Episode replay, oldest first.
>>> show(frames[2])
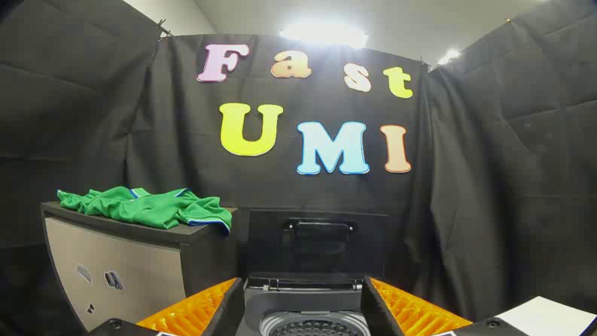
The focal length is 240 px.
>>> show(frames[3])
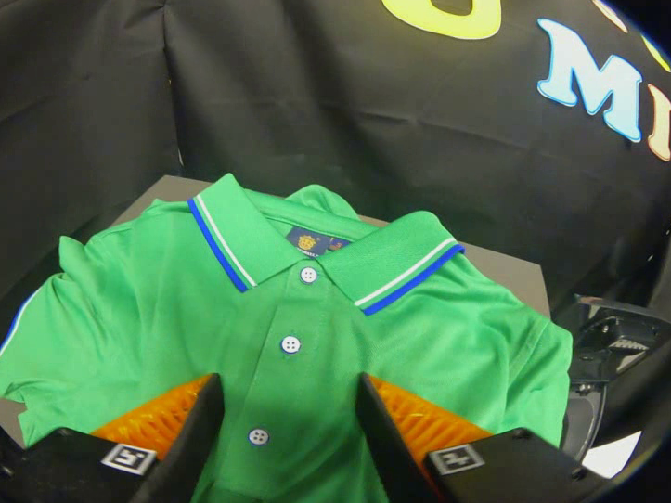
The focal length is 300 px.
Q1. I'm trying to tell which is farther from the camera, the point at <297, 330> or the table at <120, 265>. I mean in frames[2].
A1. Of the point at <297, 330> and the table at <120, 265>, the camera is farther from the point at <297, 330>.

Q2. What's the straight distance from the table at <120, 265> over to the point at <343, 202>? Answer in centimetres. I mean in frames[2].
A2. The estimated distance from the point at <343, 202> to the table at <120, 265> is 101 cm.

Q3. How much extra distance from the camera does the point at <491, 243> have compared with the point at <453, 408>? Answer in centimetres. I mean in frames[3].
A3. Along the optical axis, the point at <491, 243> lies beyond the point at <453, 408> by 69 cm.

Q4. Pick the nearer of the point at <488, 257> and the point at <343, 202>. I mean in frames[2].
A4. Out of the point at <488, 257> and the point at <343, 202>, closest to the camera is the point at <488, 257>.

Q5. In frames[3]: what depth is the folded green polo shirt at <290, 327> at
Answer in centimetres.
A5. Seen from the camera, the folded green polo shirt at <290, 327> lies at a depth of 14 cm.

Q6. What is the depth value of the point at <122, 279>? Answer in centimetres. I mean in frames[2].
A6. From the lens, the point at <122, 279> is about 27 cm away.

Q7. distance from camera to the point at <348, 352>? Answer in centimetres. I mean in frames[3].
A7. The camera sees the point at <348, 352> at a depth of 14 cm.

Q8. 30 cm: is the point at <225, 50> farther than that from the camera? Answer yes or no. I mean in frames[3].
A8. yes

